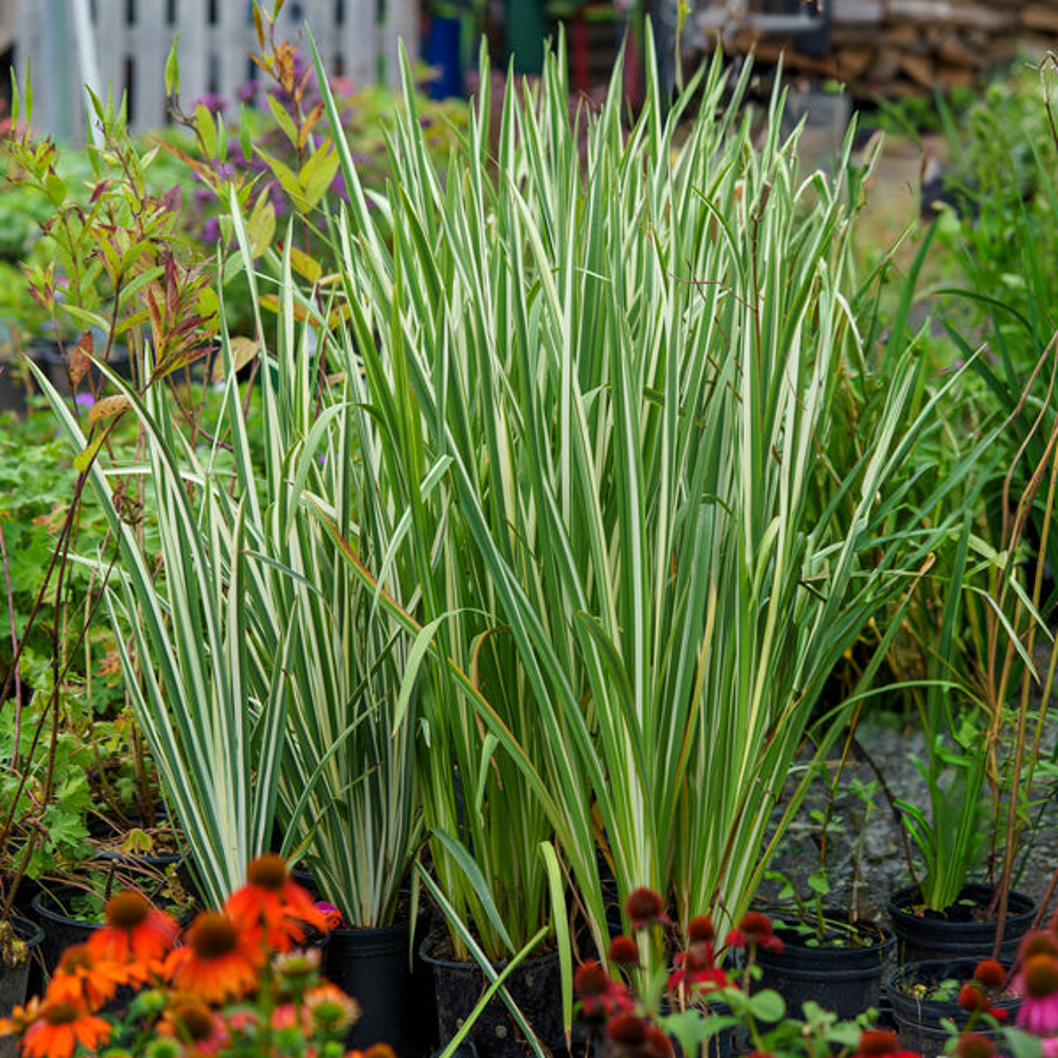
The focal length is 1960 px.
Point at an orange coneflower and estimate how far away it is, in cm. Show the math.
Pixel: (274, 905)
Endpoints: (247, 868), (304, 938)
Span in pixels = √((304 - 247)² + (938 - 868)²) = 90 px
Actual span ≈ 7.5 cm
Depth = focal length · actual span / span in pixels = 1960 · 7.5 / 90 = 163.3 cm
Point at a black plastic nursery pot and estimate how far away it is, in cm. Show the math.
Pixel: (956, 926)
Endpoints: (893, 930), (1032, 919)
Span in pixels = √((1032 - 893)² + (930 - 919)²) = 139 px
Actual span ≈ 16.6 cm
Depth = focal length · actual span / span in pixels = 1960 · 16.6 / 139 = 234.1 cm
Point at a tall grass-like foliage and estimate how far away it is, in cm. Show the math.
Pixel: (630, 466)
Endpoints: (552, 57), (686, 917)
Span in pixels = √((686 - 552)² + (917 - 57)²) = 870 px
Actual span ≈ 97.0 cm
Depth = focal length · actual span / span in pixels = 1960 · 97.0 / 870 = 218.5 cm
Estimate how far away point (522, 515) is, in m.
2.164
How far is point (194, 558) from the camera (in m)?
2.164
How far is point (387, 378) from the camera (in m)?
2.192
